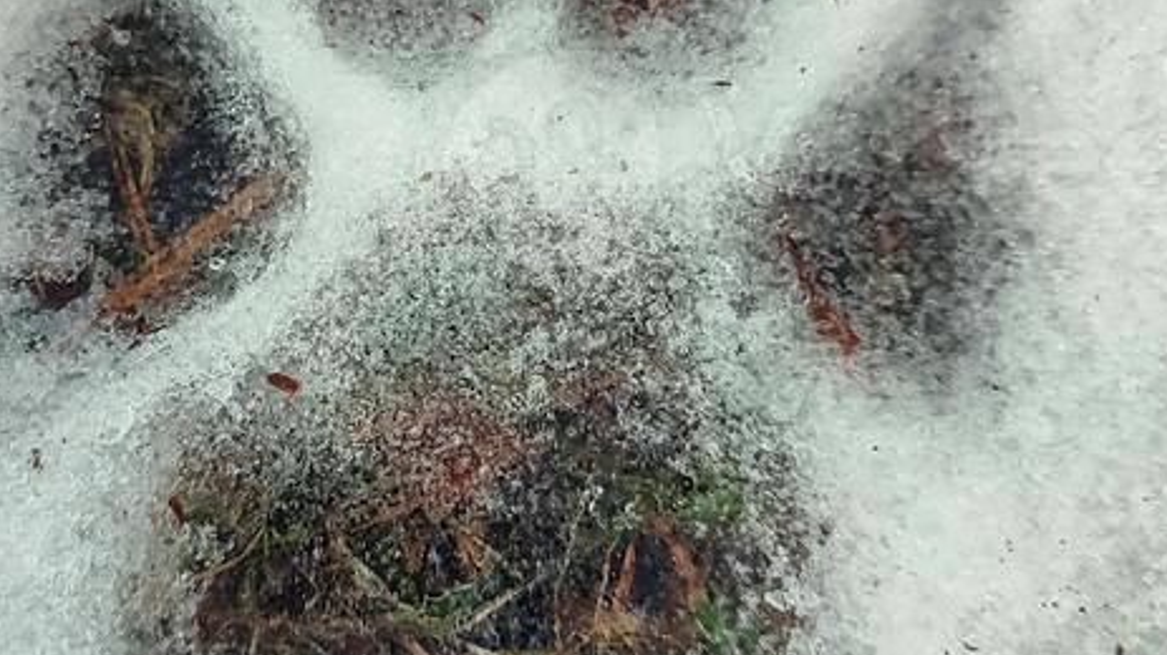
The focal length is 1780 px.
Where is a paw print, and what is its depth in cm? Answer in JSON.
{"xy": [477, 389], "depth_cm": 14.7}
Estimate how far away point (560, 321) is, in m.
0.15
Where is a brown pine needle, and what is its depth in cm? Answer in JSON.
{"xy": [187, 248], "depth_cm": 14.7}
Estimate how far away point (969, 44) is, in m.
0.15
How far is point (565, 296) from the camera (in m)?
0.15
